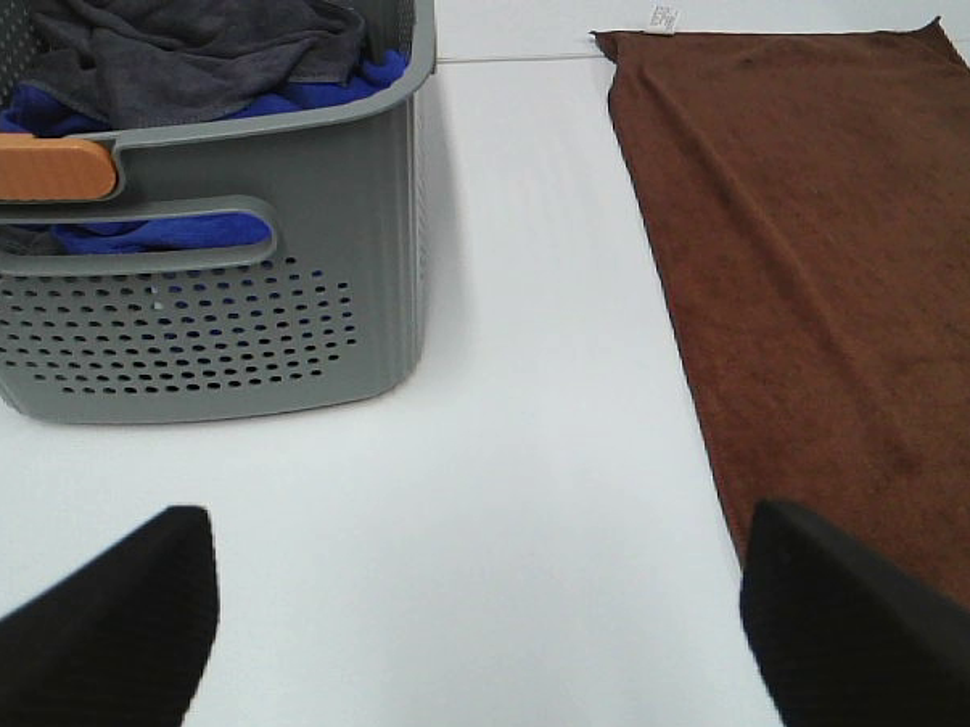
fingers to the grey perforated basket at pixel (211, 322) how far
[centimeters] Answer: 28 centimeters
